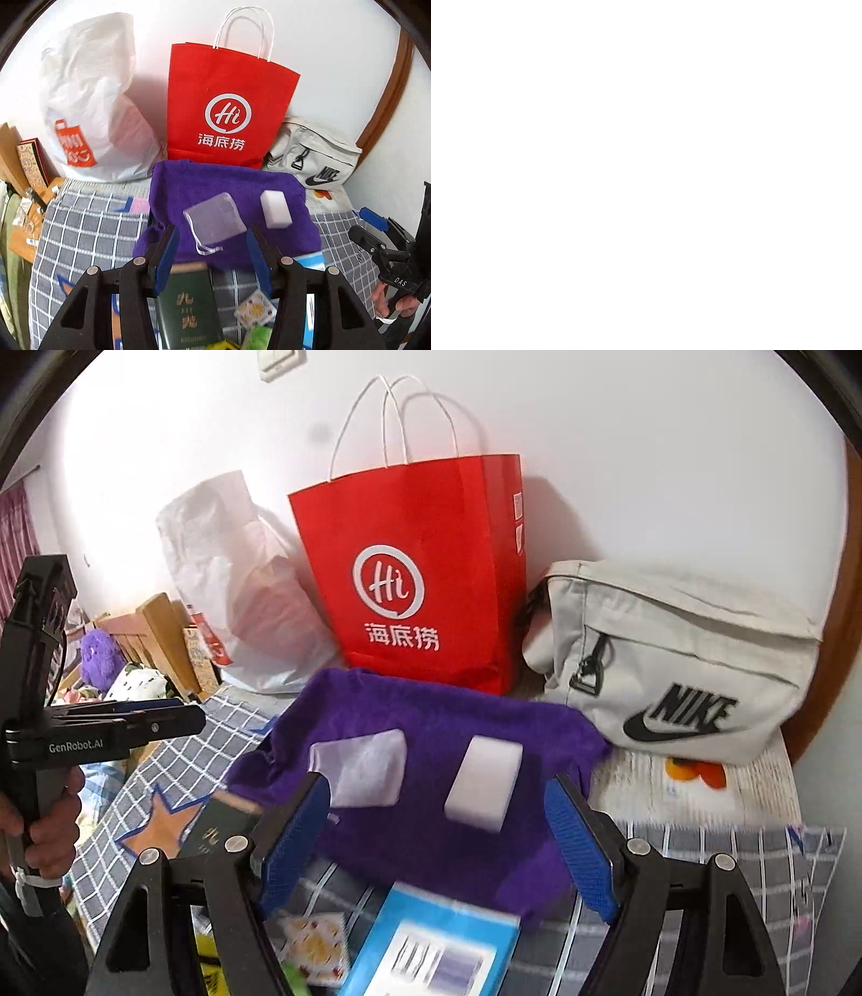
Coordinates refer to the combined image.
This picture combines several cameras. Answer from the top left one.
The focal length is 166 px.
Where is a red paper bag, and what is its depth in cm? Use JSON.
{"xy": [229, 108], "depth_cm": 27.2}
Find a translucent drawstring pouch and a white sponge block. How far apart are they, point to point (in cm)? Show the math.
Translucent drawstring pouch: at (215, 218), depth ≈ 31.1 cm
White sponge block: at (276, 210), depth ≈ 32.2 cm
Difference across the image ≈ 12.6 cm
Depth difference = 32.2 − 31.1 = 1.1 cm
Total distance = √(difference across the image² + depth difference²) = √(12.6² + 1.1²) = 12.6 cm
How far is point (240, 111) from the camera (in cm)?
27.7
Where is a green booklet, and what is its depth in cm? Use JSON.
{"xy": [188, 310], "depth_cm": 16.2}
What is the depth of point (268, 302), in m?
0.23
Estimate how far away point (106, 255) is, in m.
0.23
